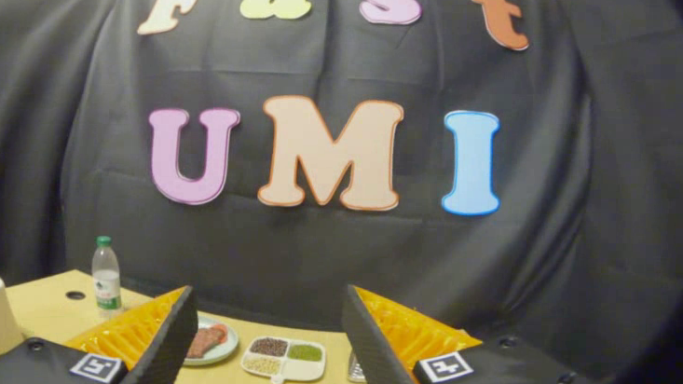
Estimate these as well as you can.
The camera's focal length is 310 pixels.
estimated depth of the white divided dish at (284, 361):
51 cm
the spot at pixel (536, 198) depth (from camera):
74 cm
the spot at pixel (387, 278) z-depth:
75 cm
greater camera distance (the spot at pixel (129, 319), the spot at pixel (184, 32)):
the spot at pixel (184, 32)
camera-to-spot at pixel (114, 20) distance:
75 cm
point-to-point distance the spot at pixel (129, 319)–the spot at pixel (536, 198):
91 cm
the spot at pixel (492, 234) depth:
74 cm
